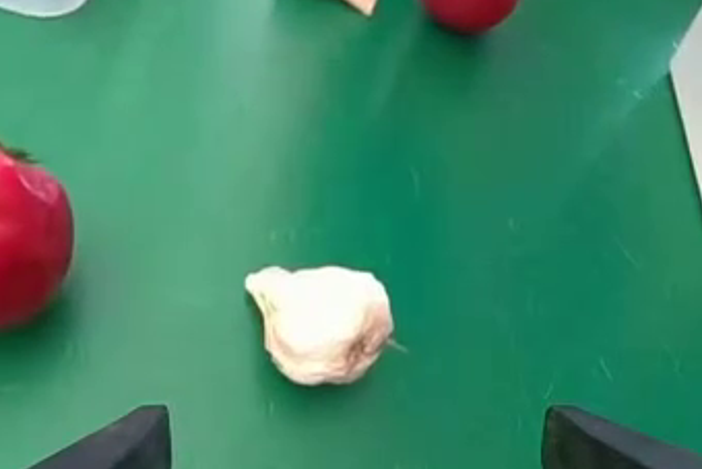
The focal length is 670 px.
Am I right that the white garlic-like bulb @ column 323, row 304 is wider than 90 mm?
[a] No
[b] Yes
[a]
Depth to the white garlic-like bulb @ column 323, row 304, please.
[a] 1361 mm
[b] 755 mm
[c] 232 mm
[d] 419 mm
[c]
